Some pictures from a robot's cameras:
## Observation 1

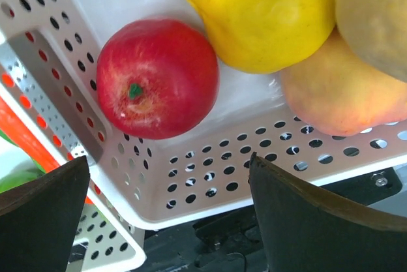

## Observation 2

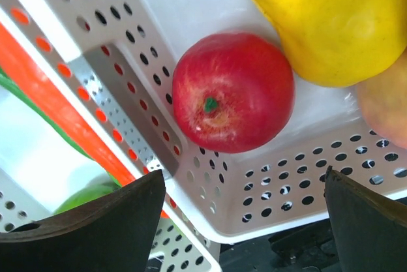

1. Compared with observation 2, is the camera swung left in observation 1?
no
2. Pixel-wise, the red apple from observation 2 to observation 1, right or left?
left
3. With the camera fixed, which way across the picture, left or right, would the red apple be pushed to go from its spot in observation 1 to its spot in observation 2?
right
